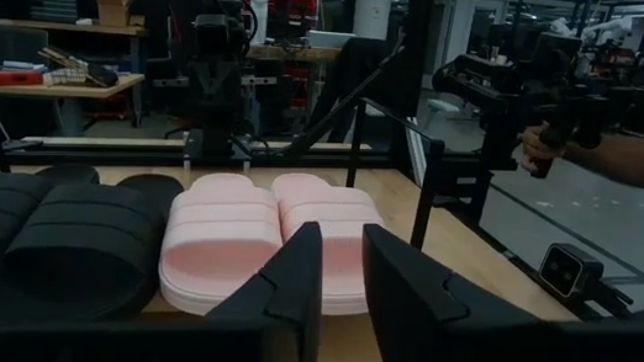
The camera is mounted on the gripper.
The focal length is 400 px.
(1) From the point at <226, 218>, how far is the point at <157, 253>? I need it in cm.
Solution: roughly 6.1 cm
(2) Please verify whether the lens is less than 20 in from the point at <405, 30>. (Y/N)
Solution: N
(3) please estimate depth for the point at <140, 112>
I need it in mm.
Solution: About 3418 mm.
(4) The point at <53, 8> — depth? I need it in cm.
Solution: The camera is 342.5 cm from the point at <53, 8>.
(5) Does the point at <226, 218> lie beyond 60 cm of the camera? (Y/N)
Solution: N
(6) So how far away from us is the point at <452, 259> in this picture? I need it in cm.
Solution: Looks like 51.3 cm.
